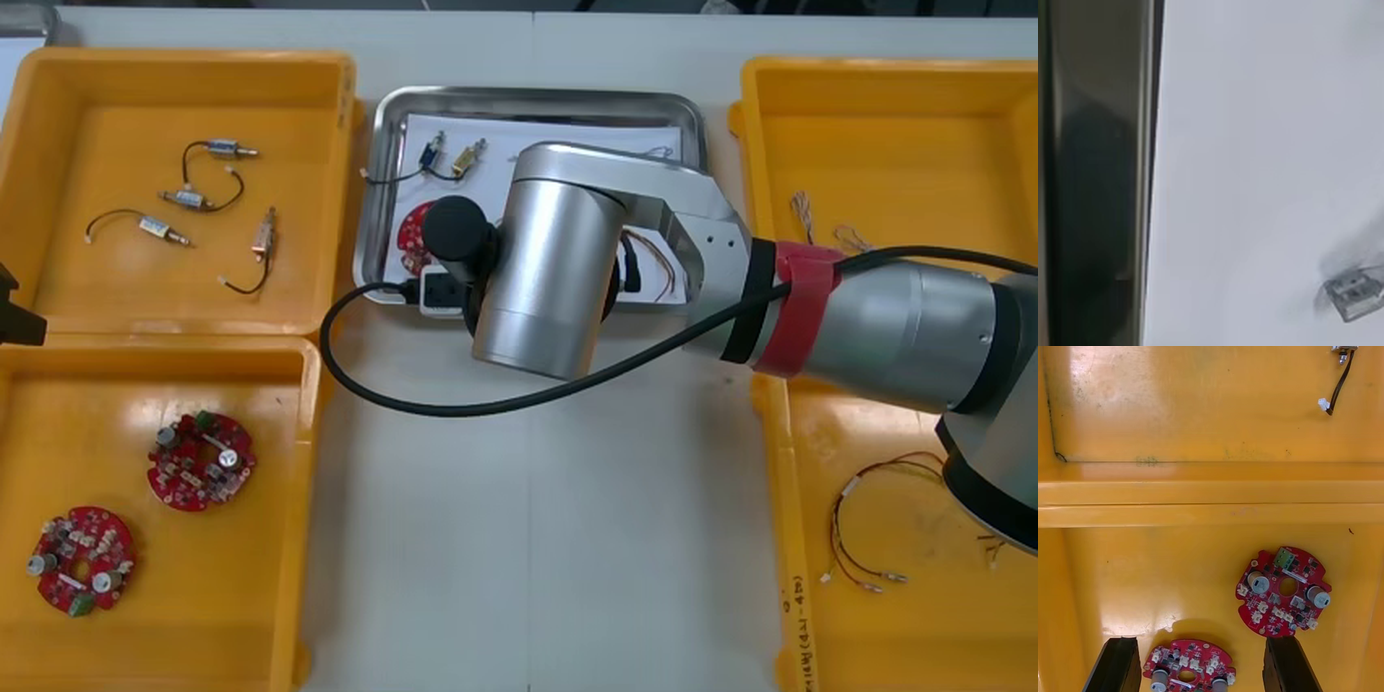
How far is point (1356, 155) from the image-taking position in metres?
0.148

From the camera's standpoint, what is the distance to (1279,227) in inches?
5.86

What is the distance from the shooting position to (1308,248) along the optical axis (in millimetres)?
155

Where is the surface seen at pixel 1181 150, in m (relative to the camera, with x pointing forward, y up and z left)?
(0.129, 0.004, 0.006)

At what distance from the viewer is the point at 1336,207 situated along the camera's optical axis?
0.153 m

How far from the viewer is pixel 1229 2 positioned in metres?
0.119

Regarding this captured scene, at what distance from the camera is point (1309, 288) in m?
0.161

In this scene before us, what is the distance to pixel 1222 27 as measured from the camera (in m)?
0.121

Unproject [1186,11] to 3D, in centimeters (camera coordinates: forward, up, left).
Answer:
(11.7, 2.7, 0.4)

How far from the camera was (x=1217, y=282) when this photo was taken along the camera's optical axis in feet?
0.490

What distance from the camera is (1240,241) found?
0.146 metres
